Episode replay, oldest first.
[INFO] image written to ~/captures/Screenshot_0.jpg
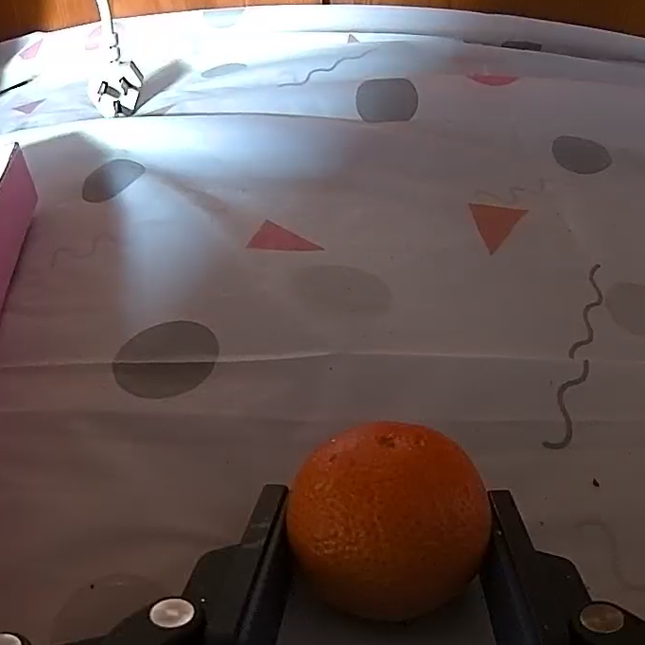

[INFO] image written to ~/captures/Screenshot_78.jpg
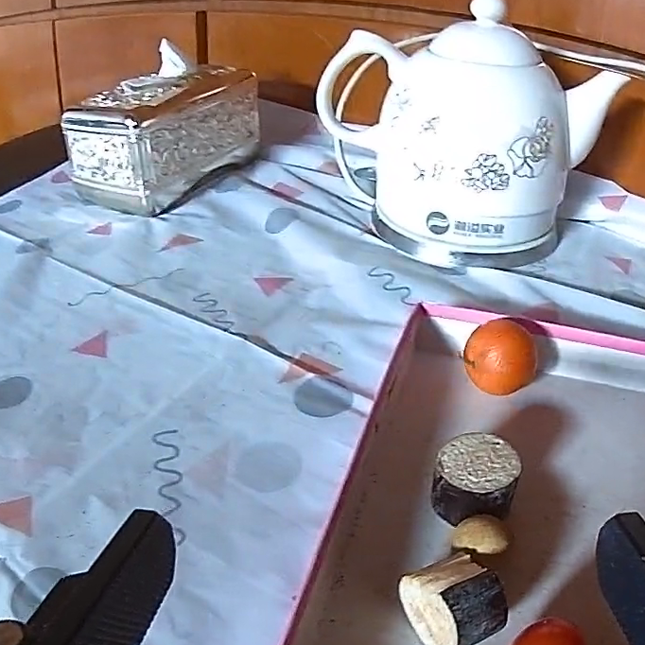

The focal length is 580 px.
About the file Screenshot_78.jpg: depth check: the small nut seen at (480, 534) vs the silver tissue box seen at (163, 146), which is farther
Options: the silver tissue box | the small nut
the silver tissue box

